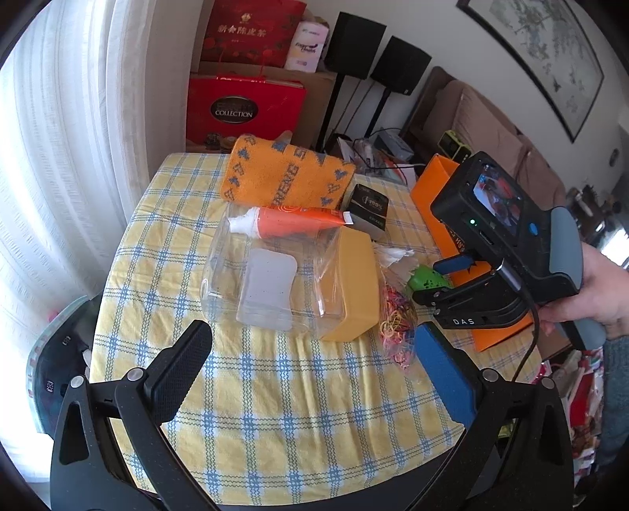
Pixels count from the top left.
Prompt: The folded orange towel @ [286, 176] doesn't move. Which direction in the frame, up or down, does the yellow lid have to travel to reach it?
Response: Up.

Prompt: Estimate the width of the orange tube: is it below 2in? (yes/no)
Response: Yes.

